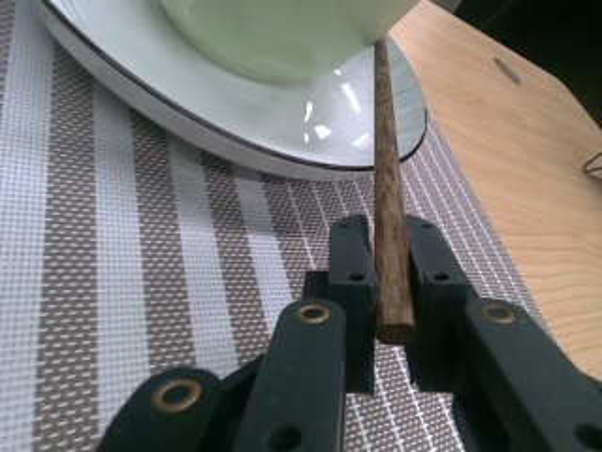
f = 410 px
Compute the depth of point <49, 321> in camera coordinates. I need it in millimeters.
about 100 millimeters
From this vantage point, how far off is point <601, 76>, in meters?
about 1.285 meters
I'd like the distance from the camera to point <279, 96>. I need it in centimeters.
about 18.4 centimeters
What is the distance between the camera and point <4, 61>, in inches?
about 5.3 inches
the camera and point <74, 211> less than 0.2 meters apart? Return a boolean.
true
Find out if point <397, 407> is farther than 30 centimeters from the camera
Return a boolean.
false
